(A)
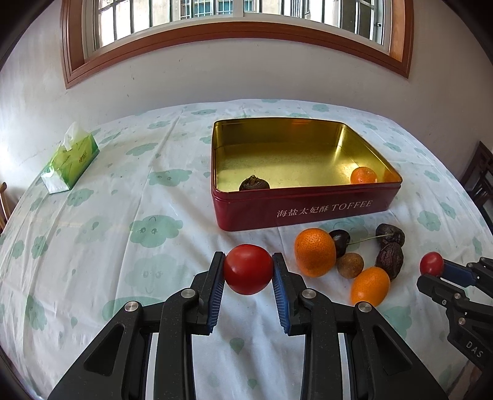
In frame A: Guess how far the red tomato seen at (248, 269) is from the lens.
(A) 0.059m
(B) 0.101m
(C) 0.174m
B
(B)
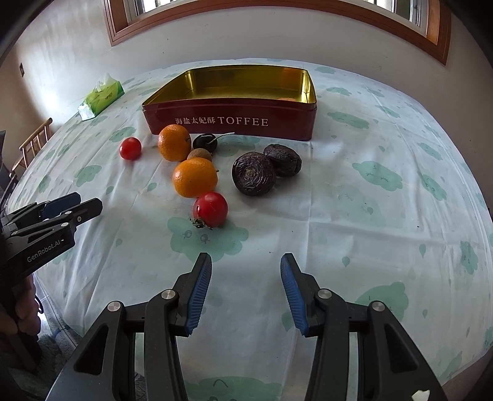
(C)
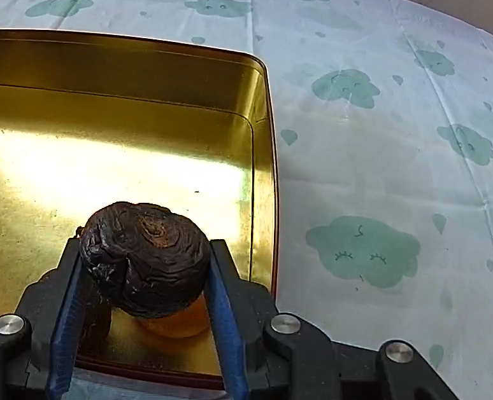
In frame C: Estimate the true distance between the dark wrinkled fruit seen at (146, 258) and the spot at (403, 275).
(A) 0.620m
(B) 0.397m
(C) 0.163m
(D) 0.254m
C
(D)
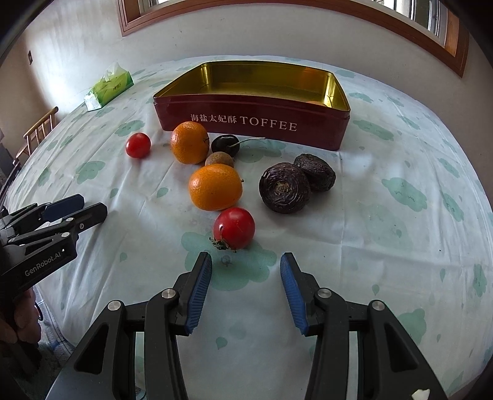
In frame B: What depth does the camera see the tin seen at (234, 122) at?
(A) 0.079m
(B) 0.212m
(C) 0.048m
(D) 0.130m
B
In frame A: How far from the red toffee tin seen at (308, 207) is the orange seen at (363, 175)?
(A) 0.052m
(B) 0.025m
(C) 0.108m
C
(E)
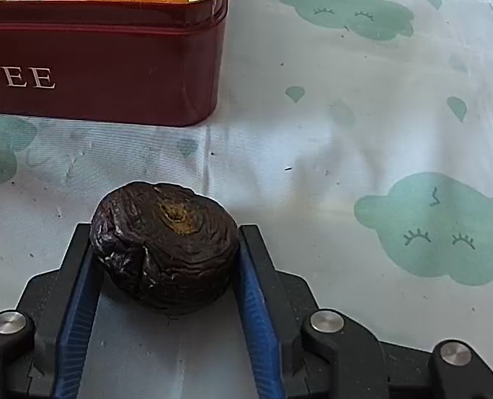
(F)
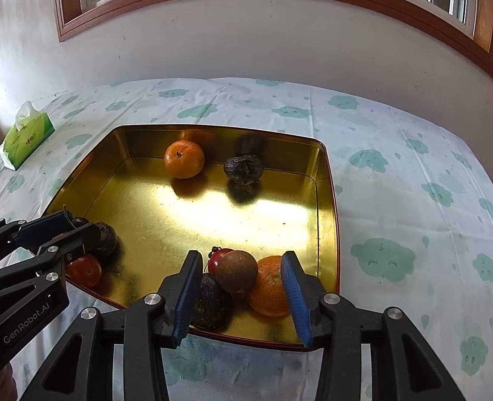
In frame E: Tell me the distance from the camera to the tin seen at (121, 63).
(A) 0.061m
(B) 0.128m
B
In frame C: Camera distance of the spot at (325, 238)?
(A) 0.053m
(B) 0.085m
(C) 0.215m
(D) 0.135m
C
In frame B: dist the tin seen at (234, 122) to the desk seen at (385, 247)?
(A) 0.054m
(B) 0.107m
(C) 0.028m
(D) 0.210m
D
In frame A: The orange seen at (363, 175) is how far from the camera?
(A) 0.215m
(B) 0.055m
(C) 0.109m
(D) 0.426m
A
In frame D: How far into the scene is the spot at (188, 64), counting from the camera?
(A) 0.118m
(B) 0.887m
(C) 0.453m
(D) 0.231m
C
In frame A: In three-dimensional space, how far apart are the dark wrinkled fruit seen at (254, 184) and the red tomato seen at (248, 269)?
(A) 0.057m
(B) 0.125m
B
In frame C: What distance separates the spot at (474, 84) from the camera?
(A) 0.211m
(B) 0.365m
B
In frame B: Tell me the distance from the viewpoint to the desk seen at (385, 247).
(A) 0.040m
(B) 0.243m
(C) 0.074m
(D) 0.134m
D
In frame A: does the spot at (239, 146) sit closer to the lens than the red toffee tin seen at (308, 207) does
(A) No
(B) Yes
A
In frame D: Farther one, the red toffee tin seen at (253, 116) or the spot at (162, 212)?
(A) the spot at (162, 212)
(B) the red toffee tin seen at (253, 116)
B
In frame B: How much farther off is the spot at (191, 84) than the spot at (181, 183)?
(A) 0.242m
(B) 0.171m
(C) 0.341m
B
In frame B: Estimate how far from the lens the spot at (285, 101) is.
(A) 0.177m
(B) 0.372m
A
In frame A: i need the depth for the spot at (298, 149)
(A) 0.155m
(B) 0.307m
B
